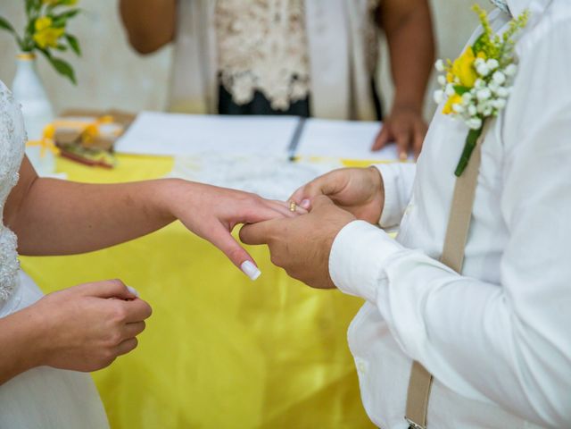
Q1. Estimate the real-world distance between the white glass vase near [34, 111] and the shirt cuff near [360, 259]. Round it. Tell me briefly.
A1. Best guess: 83 centimeters.

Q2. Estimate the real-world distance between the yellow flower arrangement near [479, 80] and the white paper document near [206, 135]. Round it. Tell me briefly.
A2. Best guess: 88 centimeters.

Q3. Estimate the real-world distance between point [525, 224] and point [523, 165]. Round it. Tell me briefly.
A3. Best guess: 6 centimeters.

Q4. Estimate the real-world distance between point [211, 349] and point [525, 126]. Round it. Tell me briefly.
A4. Best guess: 70 centimeters.

